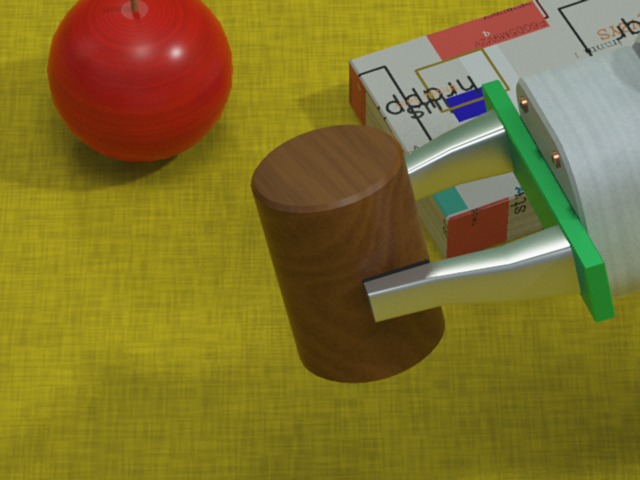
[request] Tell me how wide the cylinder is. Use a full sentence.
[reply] Measured across, the cylinder comes to 4 centimeters.
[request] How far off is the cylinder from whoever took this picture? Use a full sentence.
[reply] The distance between the lens and the cylinder is 73 centimeters.
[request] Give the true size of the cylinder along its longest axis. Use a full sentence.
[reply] The estimated length of the cylinder is 7 centimeters.
